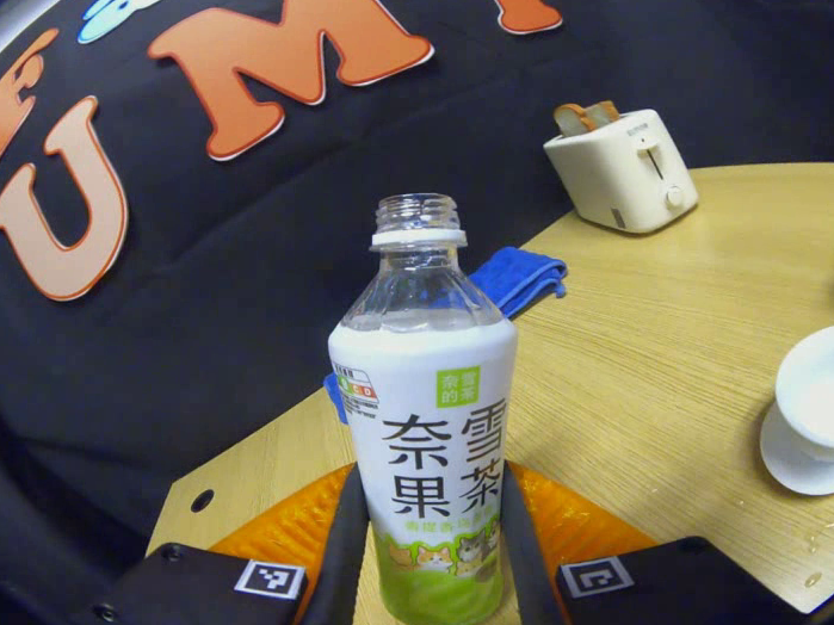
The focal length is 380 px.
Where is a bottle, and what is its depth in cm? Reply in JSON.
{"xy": [425, 338], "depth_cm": 10.0}
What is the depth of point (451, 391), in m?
0.100
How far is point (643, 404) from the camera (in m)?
0.244
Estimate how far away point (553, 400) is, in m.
0.302
